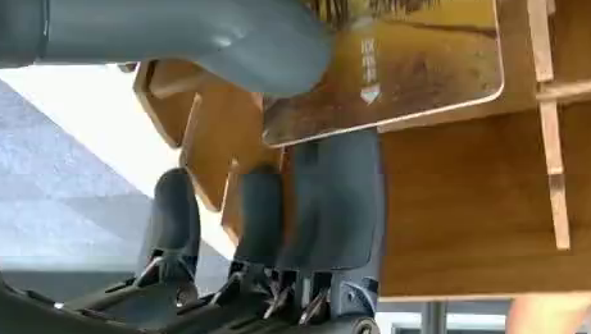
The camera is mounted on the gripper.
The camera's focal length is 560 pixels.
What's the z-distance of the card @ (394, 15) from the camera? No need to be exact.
116mm
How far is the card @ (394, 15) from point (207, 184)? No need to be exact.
81mm
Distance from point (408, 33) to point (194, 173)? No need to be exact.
80mm
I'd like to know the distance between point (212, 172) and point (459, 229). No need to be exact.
78mm
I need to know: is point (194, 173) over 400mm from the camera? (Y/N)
N
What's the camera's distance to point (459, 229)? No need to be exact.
167mm
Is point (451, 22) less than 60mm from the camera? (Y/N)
N
